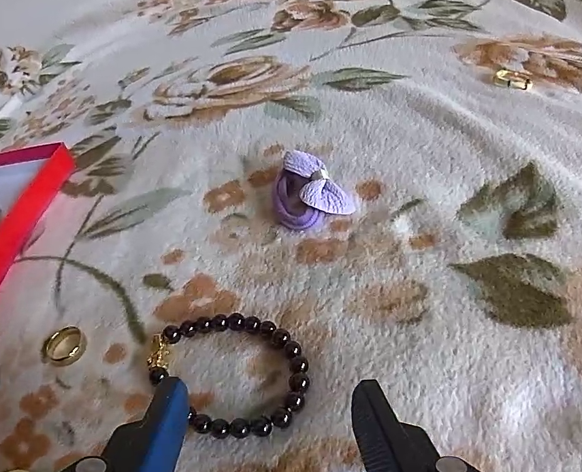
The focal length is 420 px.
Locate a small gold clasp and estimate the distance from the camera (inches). x=514, y=79, 10.4 in
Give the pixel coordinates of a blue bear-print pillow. No blue bear-print pillow in view.
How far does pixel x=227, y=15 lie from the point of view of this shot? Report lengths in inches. 17.7 in.
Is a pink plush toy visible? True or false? False.
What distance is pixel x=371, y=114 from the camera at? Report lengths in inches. 10.1 in.
